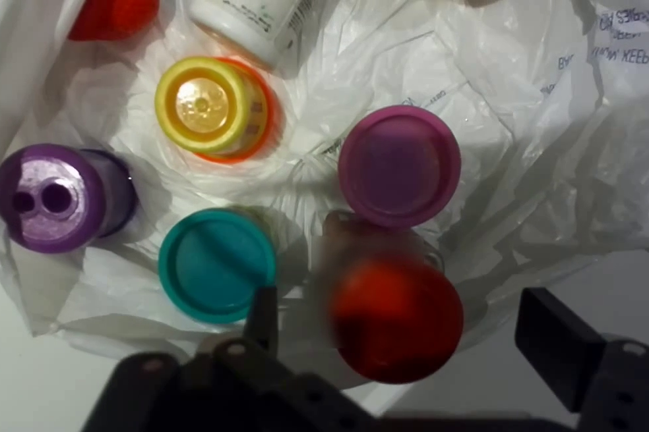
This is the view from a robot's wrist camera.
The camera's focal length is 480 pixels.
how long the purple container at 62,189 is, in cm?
6.2 cm
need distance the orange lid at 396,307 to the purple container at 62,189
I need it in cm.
14.0 cm
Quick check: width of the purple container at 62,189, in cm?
4.3 cm
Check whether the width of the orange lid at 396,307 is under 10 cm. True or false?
true
